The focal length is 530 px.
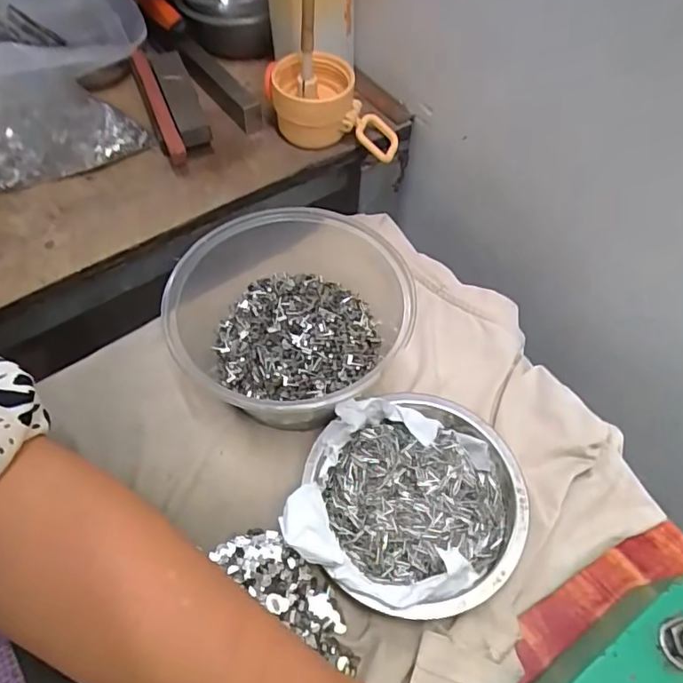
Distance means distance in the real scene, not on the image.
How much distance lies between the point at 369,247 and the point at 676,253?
0.197 meters

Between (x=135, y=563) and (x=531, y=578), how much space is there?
0.685 ft

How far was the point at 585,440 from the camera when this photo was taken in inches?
12.65

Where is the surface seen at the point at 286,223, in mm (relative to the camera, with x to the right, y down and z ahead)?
(-35, -76, 340)

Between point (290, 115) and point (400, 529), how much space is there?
0.309m

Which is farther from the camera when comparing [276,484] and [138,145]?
[138,145]

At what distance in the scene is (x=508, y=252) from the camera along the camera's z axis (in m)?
0.419

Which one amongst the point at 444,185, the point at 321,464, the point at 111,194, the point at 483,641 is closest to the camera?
the point at 483,641

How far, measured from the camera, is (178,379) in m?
0.351

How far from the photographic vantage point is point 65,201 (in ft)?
1.309

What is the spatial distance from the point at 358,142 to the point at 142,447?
28.7cm

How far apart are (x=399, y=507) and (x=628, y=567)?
0.441 feet

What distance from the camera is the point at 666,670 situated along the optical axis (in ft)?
0.763

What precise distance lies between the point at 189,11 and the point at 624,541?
513mm

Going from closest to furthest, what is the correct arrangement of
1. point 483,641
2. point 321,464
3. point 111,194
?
point 483,641
point 321,464
point 111,194

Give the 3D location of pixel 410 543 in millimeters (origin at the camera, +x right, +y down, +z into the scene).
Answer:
(39, 114, 301)

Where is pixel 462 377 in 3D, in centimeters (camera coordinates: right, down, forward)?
(8.3, 2.4, 36.6)

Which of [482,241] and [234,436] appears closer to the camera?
[234,436]

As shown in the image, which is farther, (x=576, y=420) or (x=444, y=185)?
(x=444, y=185)

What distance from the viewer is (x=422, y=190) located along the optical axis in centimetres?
51.0

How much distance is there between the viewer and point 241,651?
0.190 metres

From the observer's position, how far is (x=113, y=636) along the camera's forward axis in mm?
203

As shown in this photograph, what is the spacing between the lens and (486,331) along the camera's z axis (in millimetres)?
381
